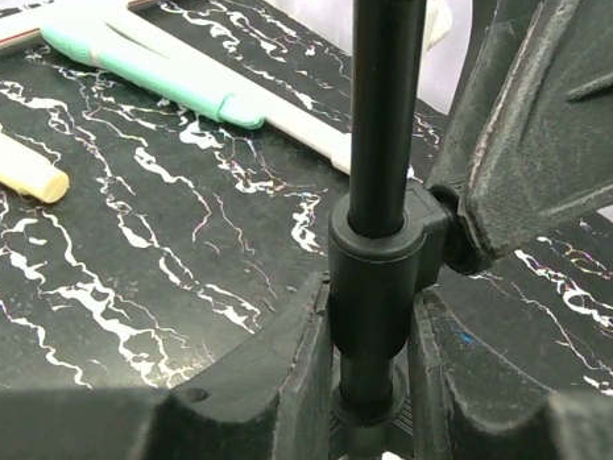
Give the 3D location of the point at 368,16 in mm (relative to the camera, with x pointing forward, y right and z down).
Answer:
(82, 9, -31)

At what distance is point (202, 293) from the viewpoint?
41.1cm

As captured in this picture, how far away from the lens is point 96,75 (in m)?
0.577

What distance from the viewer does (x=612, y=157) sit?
0.111 m

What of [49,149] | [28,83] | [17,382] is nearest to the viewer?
[17,382]

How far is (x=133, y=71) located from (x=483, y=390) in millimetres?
545

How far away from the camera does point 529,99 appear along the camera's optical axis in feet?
0.360

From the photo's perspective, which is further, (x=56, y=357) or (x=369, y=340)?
(x=56, y=357)

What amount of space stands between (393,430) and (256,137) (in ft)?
1.410

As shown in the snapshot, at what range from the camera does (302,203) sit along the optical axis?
0.485m

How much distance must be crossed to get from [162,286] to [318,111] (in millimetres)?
259

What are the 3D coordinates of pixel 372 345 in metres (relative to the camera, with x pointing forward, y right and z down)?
(0.123, 0.015, 0.025)

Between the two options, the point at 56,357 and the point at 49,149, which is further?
the point at 49,149

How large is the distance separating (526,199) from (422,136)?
1.566 ft

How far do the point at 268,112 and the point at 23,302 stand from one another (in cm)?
25.8

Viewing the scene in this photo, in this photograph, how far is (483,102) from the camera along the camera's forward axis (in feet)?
0.448

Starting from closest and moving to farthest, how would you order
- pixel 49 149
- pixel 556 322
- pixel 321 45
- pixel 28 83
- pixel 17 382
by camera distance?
pixel 17 382, pixel 556 322, pixel 49 149, pixel 28 83, pixel 321 45

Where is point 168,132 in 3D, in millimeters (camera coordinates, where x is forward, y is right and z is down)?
(532, -122, -88)

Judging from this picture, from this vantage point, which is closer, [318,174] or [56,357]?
[56,357]

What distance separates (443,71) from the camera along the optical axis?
24.23 inches

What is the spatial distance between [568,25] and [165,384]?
1.036ft

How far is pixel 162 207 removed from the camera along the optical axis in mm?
465

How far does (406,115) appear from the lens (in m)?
0.093
